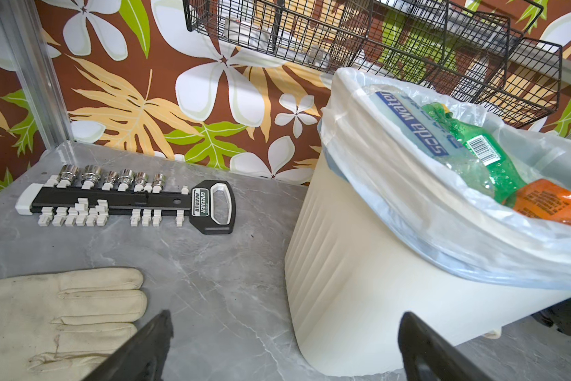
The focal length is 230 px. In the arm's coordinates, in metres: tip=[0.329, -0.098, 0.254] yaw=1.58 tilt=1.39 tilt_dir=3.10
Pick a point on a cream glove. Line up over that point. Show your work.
Cream glove: at (39, 326)
Spot straight below the gripper: below the image
Gap right in the image ≈ -0.203 m
Gap up in the image ≈ 0.075 m
Image right, in the arm's axes = (cos(yaw), sin(yaw)) = (cos(1.58), sin(1.58)) = (-0.009, 1.000)
Image up, in the arm's axes = (-sin(yaw), cos(yaw)) = (-1.000, -0.009)
Move = gap right × image right + gap up × image up = -0.203 × (-0.009, 1.000) + 0.075 × (-1.000, -0.009) = (-0.073, -0.204) m
Goal = tip + move = (0.329, -0.098) + (-0.073, -0.204) = (0.256, -0.302) m
Length of the move = √((-0.073)² + (-0.204)²) = 0.217 m
Lined up already (within 0.02 m)? 0.217 ≥ 0.02, so no
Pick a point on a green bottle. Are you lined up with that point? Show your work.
Green bottle: at (471, 135)
Spot straight below the gripper: below the image
Gap right in the image ≈ 0.198 m
Gap up in the image ≈ 0.190 m
Image right, in the arm's axes = (cos(yaw), sin(yaw)) = (cos(1.58), sin(1.58)) = (-0.009, 1.000)
Image up, in the arm's axes = (-sin(yaw), cos(yaw)) = (-1.000, -0.009)
Move = gap right × image right + gap up × image up = 0.198 × (-0.009, 1.000) + 0.190 × (-1.000, -0.009) = (-0.192, 0.196) m
Goal = tip + move = (0.329, -0.098) + (-0.192, 0.196) = (0.137, 0.098) m
Length of the move = √((-0.192)² + 0.196²) = 0.274 m
Lined up (within 0.02 m)? 0.274 ≥ 0.02, so no
